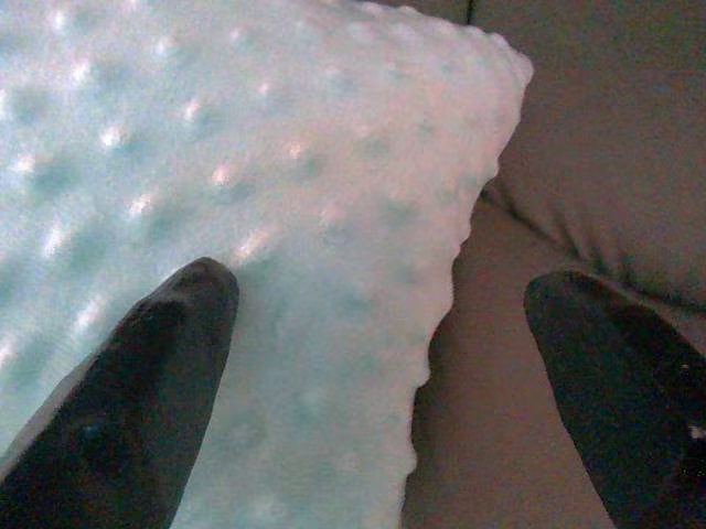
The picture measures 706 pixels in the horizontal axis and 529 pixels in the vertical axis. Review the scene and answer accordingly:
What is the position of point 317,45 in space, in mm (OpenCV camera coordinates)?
(-11, -60, 126)

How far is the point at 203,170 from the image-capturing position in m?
0.107

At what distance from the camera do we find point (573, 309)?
8.3 cm

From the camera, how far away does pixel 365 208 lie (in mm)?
119

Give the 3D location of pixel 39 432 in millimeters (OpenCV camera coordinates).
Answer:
(-40, 22, 55)

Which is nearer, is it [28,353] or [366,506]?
[28,353]

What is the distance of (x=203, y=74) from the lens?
110mm

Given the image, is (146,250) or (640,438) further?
(146,250)

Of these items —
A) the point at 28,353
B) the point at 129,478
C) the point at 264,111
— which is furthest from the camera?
the point at 264,111

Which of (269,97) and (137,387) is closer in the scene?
(137,387)

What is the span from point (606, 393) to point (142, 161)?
0.107 m

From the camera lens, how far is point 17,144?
101 millimetres

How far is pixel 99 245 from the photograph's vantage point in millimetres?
96

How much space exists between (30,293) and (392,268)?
0.276ft

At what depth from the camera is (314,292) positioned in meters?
0.112

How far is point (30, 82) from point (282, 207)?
0.066 meters

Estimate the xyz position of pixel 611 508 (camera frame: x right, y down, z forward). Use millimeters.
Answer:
(39, 39, 69)

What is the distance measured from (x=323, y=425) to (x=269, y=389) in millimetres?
17

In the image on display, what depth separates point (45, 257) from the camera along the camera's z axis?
3.67 inches

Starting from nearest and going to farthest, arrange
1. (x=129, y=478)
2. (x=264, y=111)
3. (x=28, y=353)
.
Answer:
(x=129, y=478), (x=28, y=353), (x=264, y=111)

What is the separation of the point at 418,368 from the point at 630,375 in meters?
0.069

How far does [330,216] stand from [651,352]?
74 mm

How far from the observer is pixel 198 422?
3.05 inches
